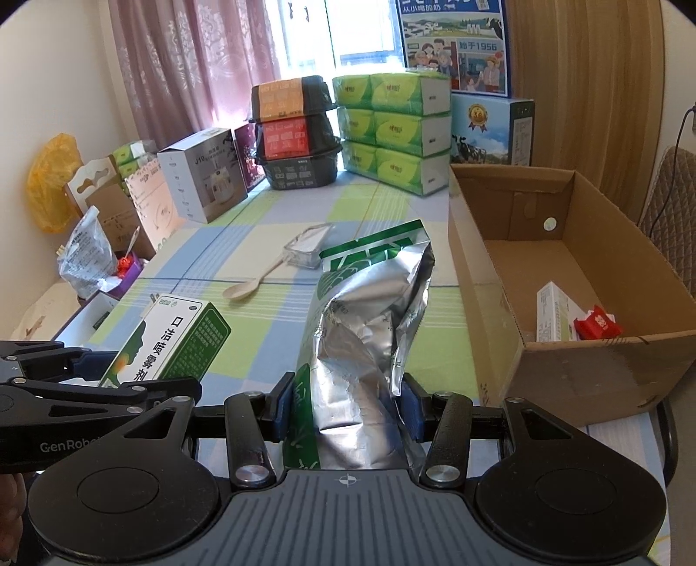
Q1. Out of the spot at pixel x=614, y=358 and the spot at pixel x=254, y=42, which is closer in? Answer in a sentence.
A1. Of the spot at pixel x=254, y=42 and the spot at pixel x=614, y=358, the one nearer the lens is the spot at pixel x=614, y=358.

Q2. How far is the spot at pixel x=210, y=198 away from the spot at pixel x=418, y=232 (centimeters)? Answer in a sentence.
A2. The Euclidean distance from the spot at pixel x=210, y=198 to the spot at pixel x=418, y=232 measures 60.9 centimetres.

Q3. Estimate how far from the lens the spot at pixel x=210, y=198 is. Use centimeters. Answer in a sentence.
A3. The spot at pixel x=210, y=198 lies at roughly 64.2 centimetres from the camera.

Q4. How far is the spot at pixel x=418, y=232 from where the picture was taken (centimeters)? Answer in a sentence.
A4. By my estimate, the spot at pixel x=418, y=232 is 16.6 centimetres from the camera.

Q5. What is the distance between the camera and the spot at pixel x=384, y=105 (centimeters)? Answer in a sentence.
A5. In camera coordinates, the spot at pixel x=384, y=105 has a depth of 55.3 centimetres.

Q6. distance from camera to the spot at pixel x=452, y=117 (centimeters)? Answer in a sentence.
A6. The range from the camera to the spot at pixel x=452, y=117 is 57.0 centimetres.

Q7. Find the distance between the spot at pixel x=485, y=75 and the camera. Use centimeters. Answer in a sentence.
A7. The range from the camera to the spot at pixel x=485, y=75 is 48.6 centimetres.

